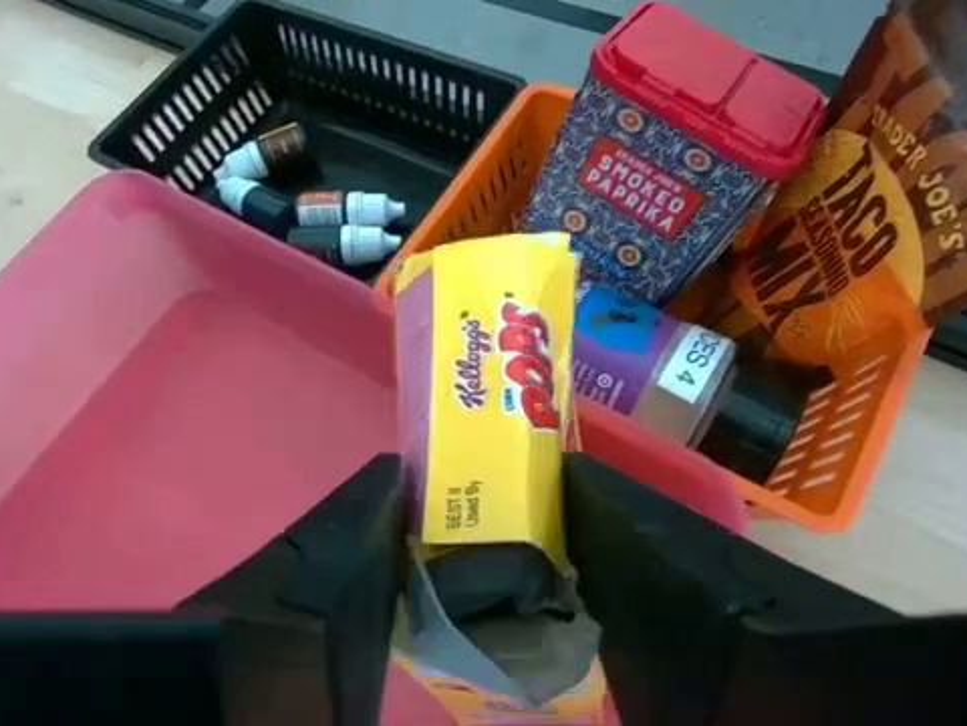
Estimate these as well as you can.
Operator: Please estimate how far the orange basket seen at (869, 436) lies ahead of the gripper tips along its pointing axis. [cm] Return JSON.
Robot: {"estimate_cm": 5.8}
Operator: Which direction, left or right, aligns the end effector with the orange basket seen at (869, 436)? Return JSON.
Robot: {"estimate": "right"}
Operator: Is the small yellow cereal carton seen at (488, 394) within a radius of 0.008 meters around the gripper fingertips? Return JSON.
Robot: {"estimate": false}
